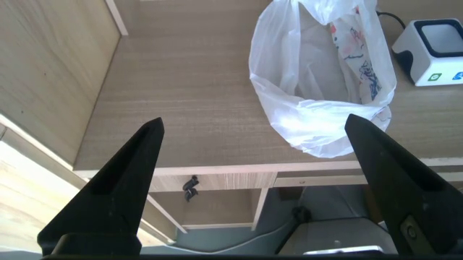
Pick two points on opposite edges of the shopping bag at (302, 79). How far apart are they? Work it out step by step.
Real size ≈ 20.7 cm
Opposite edges: (249, 79), (396, 79)
Size in pixels = 396 - 249 = 147 px
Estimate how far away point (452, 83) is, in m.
0.426
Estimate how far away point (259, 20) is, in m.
0.450
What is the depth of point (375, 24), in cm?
37.6
